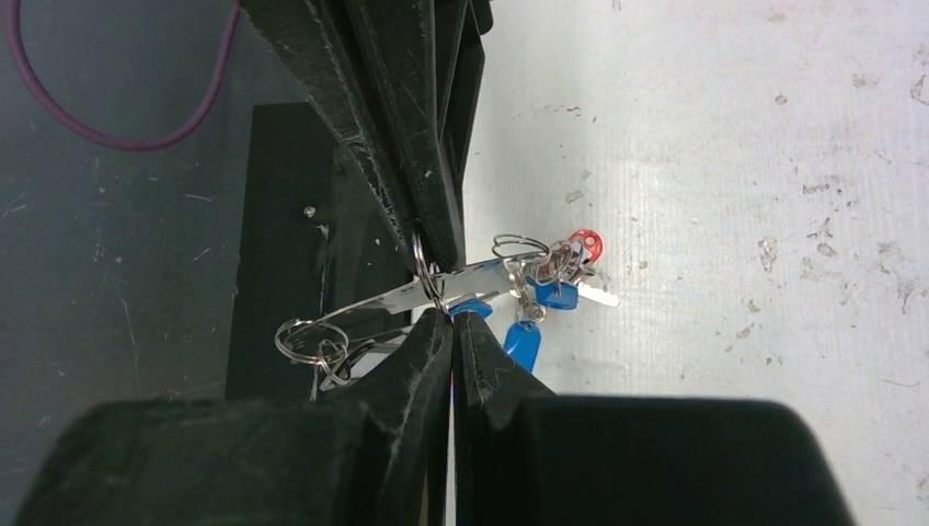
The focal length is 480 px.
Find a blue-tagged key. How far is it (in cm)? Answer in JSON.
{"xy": [524, 336], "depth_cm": 30.2}
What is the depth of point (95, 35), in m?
0.42
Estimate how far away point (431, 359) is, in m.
0.10
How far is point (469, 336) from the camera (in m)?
0.11
